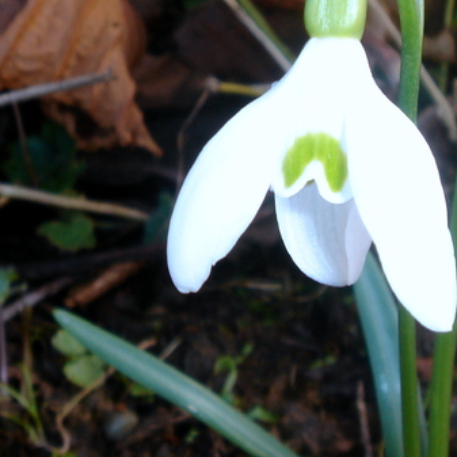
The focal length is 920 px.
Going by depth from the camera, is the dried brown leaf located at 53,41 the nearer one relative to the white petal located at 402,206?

Nope

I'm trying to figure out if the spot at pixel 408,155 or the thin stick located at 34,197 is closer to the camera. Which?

The spot at pixel 408,155

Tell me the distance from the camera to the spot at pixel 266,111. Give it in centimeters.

6.0 centimeters

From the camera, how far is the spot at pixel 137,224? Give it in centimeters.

11.1 centimeters

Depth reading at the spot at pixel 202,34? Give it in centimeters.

11.8 centimeters

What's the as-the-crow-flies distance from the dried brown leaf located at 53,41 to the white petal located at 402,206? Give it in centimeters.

6.6 centimeters

